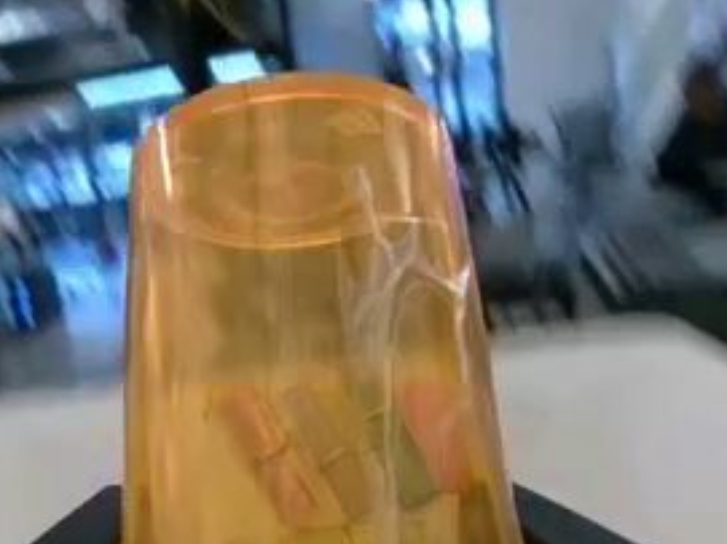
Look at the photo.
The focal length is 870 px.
pixel (127, 33) depth from viewpoint (centimeters): 483
distance between pixel (89, 159) and pixel (390, 403) (centimeters): 509
pixel (390, 403) camera distance (centimeters): 9
nearer of pixel (148, 368) and pixel (17, 290): pixel (148, 368)
farther one between pixel (443, 523) and pixel (89, 159): pixel (89, 159)
distance from camera to pixel (253, 116) (centimeters): 10
